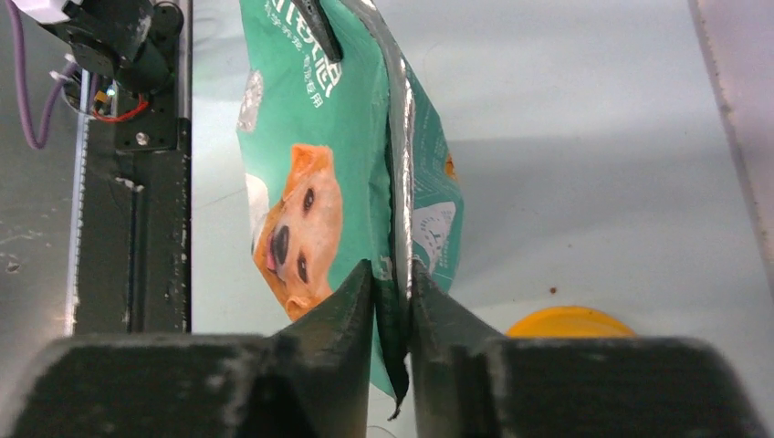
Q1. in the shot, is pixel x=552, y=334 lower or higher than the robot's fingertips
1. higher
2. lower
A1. 2.

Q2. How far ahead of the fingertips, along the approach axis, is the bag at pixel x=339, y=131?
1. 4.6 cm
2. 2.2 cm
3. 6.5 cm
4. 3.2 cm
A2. 3.

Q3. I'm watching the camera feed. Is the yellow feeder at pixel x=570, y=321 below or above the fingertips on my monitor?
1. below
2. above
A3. 1.

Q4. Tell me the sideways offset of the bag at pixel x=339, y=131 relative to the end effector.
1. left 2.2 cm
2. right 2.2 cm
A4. 1.

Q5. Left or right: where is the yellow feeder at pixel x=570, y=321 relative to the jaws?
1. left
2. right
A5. 2.

